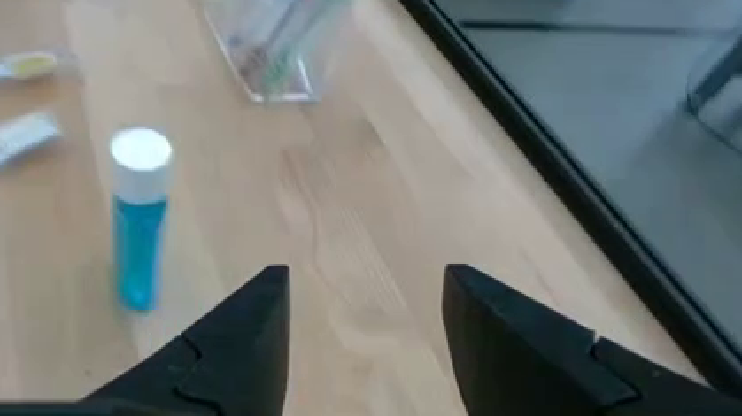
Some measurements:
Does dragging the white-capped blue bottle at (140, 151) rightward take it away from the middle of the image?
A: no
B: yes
A
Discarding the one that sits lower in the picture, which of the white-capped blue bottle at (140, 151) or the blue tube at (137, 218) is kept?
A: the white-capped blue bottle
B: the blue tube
A
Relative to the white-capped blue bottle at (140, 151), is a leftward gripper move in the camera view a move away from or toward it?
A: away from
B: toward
B
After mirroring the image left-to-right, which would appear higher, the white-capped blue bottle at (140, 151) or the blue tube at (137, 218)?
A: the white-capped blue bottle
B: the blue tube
A
